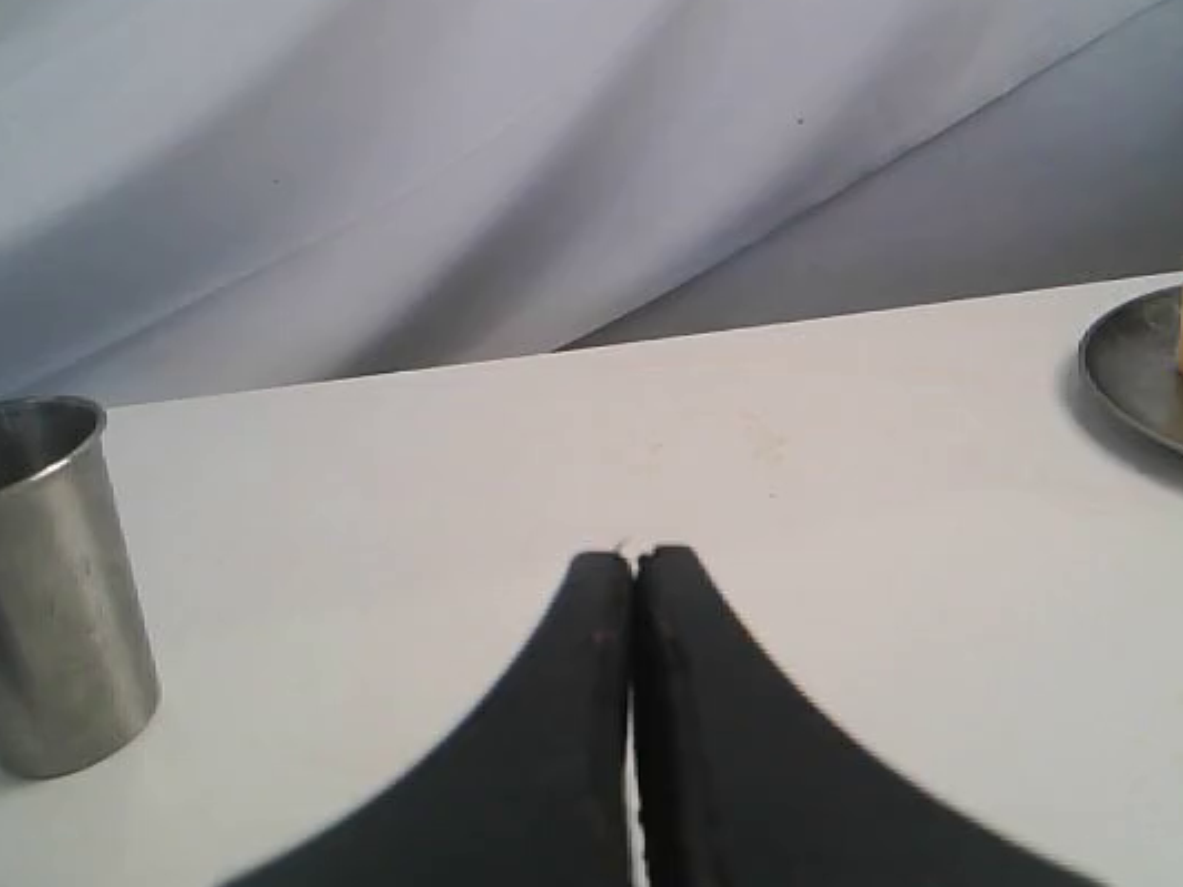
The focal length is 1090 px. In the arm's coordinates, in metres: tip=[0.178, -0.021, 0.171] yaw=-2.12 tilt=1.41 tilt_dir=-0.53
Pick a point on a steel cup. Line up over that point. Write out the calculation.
Steel cup: pixel (38, 576)
Spot straight below the gripper: below the picture
Offset right in the picture ≈ -0.205 m
Offset up in the picture ≈ 0.191 m
Picture right, in the arm's axes = (cos(yaw), sin(yaw)) = (cos(-2.12), sin(-2.12)) = (-0.522, -0.853)
Picture up, in the arm's axes = (-sin(yaw), cos(yaw)) = (0.853, -0.522)
Move = offset right × picture right + offset up × picture up = -0.205 × (-0.522, -0.853) + 0.191 × (0.853, -0.522) = (0.270, 0.075) m
Goal = tip + move = (0.178, -0.021) + (0.270, 0.075) = (0.448, 0.054) m
Length of the move = √(0.270² + 0.075²) = 0.280 m
Lined up already (within 0.02 m)? 0.280 ≥ 0.02, so no
